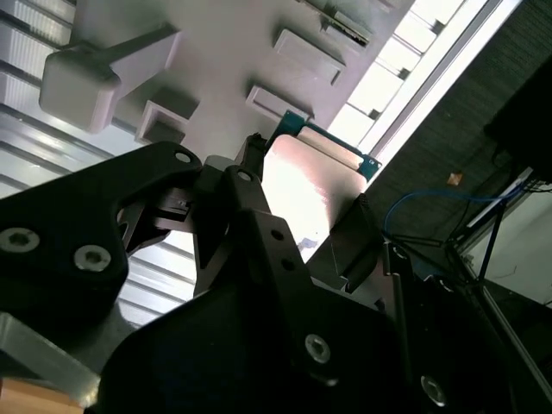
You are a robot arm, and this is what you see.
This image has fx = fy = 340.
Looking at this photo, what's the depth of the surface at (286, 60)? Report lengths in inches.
10.5 inches
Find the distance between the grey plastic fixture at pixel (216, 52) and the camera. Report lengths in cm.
26.7 centimetres
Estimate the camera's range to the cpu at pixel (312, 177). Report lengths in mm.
142 millimetres
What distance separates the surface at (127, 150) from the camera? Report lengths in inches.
12.8 inches
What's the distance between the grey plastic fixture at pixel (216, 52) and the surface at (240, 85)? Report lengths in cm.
3.1 centimetres
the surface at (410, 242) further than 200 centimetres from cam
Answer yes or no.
No
